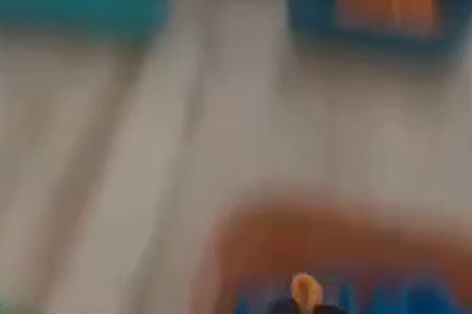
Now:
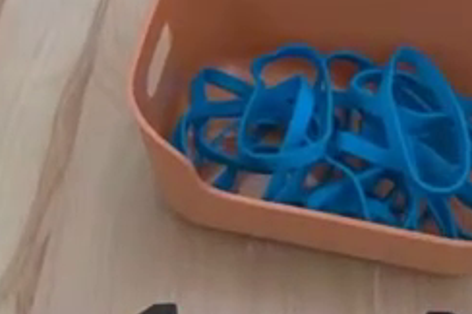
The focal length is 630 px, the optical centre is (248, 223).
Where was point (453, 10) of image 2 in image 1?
[456, 252]
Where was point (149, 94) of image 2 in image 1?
out of view
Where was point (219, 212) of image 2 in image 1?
out of view
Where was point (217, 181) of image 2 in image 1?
out of view
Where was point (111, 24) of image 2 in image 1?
[170, 247]
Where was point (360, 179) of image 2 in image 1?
out of view
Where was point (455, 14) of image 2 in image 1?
[458, 255]
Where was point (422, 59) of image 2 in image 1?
[432, 290]
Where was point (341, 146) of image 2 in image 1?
out of view
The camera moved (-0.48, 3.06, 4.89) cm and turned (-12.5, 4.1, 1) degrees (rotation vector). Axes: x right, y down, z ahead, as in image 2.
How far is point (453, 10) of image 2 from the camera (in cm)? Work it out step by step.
In image 1: (456, 252)
Lens distortion: small
Without the rotation = (456, 252) rotated by (12.5, -4.1, -1) degrees = (409, 111)
Shift in y = 111 - 10 = 101 px
Pixels from centre = 111 - 223 = -112 px
Depth = (focal length · move down - pixels from centre · move ahead) / shift = (630 · 3.06 - (-112) · 4.89) / 101 = (1927.8 - (-547.68)) / 101 = 2475.48 / 101 = 24.5 cm
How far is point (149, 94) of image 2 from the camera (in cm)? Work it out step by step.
In image 1: out of view, so can't triangulate
Depth by eye ≈ 22.2 cm
